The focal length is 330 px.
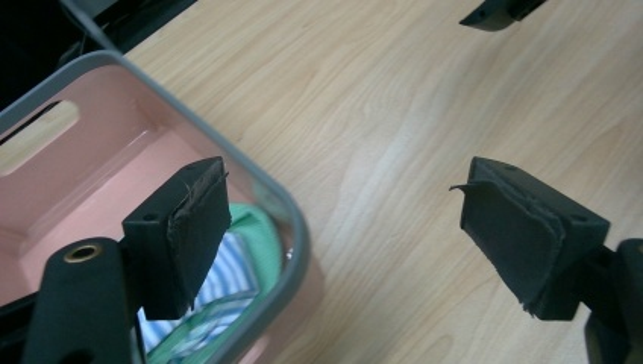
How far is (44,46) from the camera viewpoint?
4.805ft

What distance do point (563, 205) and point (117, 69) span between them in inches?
12.34

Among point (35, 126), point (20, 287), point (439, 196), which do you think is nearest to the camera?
point (439, 196)

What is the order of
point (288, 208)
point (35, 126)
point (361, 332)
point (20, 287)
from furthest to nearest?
point (35, 126) → point (20, 287) → point (361, 332) → point (288, 208)

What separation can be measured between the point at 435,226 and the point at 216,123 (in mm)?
223

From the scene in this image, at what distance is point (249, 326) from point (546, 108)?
0.263 meters

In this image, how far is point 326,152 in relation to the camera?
276 mm

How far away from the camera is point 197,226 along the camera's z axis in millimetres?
85

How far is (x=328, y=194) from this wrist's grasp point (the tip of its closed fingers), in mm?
144

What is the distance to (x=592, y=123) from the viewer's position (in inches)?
9.38

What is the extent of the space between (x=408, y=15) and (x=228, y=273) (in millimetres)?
305

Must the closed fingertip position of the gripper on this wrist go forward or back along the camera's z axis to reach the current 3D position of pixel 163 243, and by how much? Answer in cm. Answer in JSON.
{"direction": "back", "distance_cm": 4.2}

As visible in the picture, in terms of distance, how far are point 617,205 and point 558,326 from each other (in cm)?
9.0

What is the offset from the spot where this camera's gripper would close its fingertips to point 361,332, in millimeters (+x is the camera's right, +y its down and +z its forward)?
(15, 88, 91)

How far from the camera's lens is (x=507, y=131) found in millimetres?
250

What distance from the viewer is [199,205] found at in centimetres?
8.7

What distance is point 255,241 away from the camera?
8.83 inches

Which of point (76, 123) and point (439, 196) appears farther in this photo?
point (76, 123)

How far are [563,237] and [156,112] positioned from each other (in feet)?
1.080

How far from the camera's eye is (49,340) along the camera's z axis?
0.050 m

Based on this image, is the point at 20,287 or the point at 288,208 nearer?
the point at 288,208

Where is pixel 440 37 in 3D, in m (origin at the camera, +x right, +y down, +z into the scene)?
(0.116, -0.139, 0.314)

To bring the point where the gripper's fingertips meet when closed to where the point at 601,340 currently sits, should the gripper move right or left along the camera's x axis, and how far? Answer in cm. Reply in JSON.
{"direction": "right", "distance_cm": 4.5}

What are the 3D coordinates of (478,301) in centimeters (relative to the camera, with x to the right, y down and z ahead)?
(9.6, 7.3, 19.8)

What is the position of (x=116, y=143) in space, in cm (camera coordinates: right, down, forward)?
(-19.6, -3.7, 31.3)

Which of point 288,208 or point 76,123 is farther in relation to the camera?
point 76,123

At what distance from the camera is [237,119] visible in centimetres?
31.8
